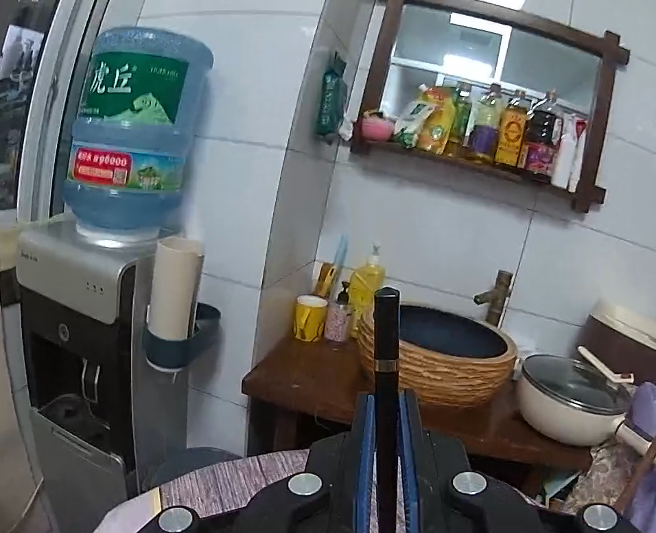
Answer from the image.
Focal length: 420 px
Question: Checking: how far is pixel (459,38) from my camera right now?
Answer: It's 107.1 cm away.

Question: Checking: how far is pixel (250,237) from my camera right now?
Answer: It's 88.3 cm away.

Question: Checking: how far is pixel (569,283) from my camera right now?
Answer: It's 110.4 cm away.

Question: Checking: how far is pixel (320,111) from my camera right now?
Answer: It's 91.9 cm away.

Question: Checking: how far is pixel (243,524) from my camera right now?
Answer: It's 6.4 cm away.

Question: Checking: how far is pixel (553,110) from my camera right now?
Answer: It's 95.6 cm away.

